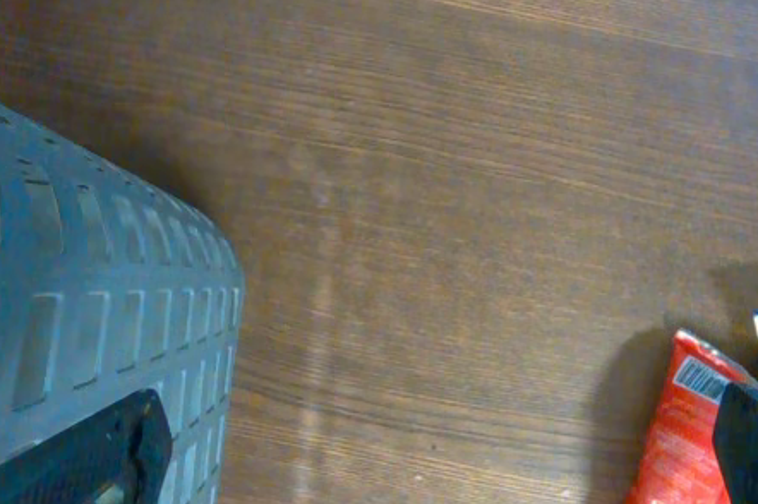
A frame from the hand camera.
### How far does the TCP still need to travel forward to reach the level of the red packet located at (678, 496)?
Roughly 0.135 m

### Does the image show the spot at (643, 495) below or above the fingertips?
Below

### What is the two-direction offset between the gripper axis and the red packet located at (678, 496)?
Right: 0.127 m, down: 0.197 m

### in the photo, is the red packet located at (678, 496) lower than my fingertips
Yes

